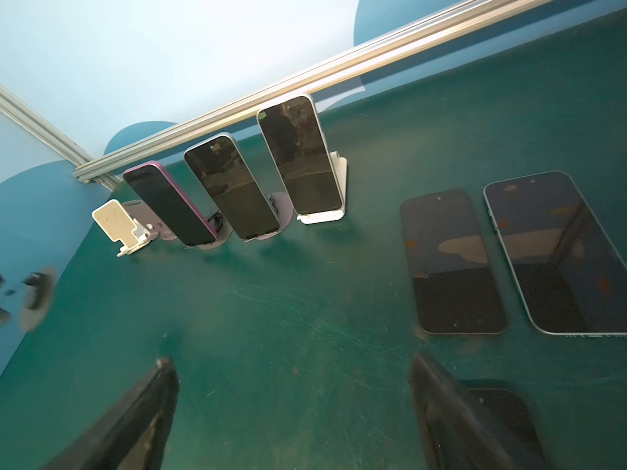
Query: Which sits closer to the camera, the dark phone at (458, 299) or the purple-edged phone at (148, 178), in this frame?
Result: The dark phone.
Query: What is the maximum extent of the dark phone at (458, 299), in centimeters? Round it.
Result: 15 centimeters.
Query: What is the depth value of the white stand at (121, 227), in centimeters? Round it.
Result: 53 centimeters.
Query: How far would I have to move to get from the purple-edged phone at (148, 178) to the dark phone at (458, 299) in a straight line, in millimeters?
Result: 380 millimeters.
